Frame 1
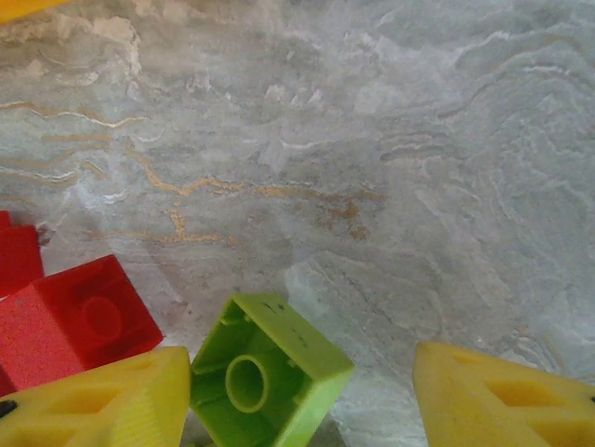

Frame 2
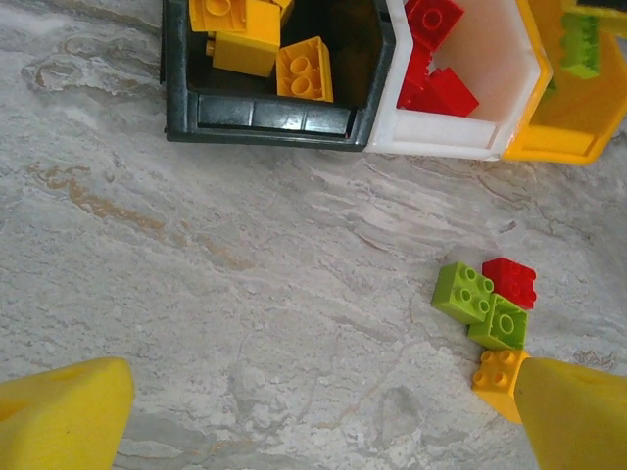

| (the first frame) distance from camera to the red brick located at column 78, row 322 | 0.090m |
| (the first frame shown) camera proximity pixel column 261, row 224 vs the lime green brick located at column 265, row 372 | the lime green brick located at column 265, row 372 |
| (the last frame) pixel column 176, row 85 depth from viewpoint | 0.185m |
